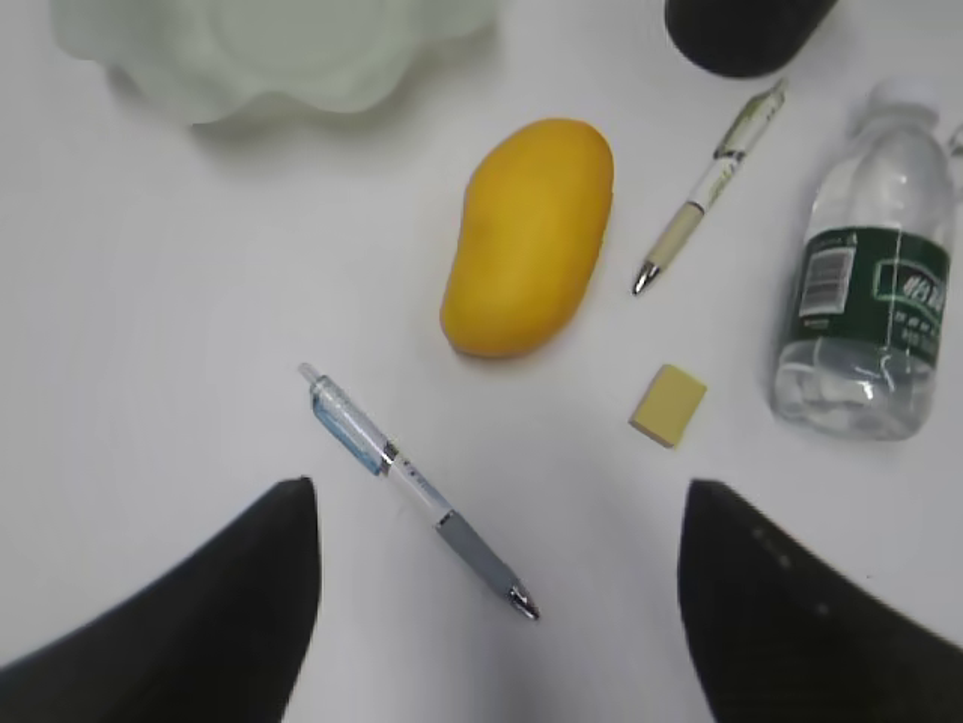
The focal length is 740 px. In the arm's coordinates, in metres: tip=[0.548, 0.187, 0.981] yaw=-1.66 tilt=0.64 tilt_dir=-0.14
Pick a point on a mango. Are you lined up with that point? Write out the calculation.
Mango: at (530, 234)
Where the gripper would land if it went straight down: (471, 543)
Offset right in the picture ≈ 0.021 m
Offset up in the picture ≈ 0.123 m
Picture right, in the arm's axes = (cos(yaw), sin(yaw)) = (cos(-1.66), sin(-1.66)) = (-0.089, -0.996)
Picture up, in the arm's axes = (-sin(yaw), cos(yaw)) = (0.996, -0.089)
Move = offset right * picture right + offset up * picture up = 0.021 * (-0.089, -0.996) + 0.123 * (0.996, -0.089) = (0.121, -0.032) m
Target = tip + move = (0.548, 0.187) + (0.121, -0.032) = (0.669, 0.155) m
Distance to move = sqrt(0.121^2 + (-0.032)^2) = 0.125 m
Lined up (within 0.02 m)? 0.125 >= 0.02, so no
